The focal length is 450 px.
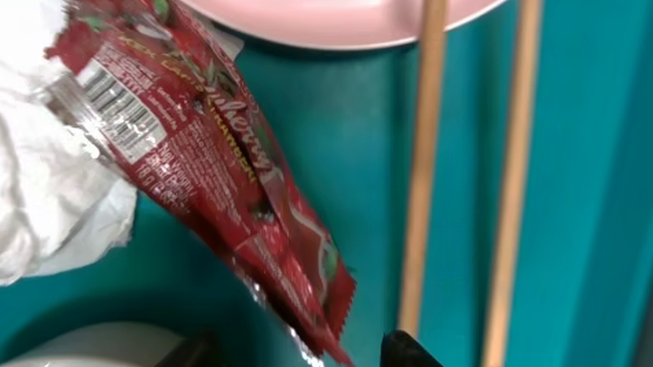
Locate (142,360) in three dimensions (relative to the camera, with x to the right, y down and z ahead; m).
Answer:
(-0.059, 0.057, 0.138)

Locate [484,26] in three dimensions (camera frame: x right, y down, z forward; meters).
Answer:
(0.057, -0.057, 0.165)

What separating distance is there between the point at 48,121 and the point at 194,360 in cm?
10.6

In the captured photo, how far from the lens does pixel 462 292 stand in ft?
0.594

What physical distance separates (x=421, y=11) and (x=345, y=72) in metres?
0.033

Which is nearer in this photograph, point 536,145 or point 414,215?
point 414,215

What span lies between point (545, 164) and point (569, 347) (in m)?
0.079

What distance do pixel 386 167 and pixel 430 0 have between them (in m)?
0.061

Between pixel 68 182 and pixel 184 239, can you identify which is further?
pixel 184 239

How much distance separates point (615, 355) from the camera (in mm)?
178

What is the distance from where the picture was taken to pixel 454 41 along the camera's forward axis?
0.165 m

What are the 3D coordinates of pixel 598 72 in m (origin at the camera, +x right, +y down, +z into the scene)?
(0.101, -0.042, 0.172)

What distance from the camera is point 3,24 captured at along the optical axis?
133 millimetres

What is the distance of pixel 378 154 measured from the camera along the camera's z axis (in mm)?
169

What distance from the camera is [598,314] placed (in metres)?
0.182

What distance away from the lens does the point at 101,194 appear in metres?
0.148

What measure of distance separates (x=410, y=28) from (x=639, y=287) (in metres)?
0.132

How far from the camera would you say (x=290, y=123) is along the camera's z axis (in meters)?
0.165

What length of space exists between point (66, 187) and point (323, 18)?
0.100 m

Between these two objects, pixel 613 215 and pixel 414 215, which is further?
pixel 613 215

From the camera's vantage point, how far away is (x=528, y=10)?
0.140 meters
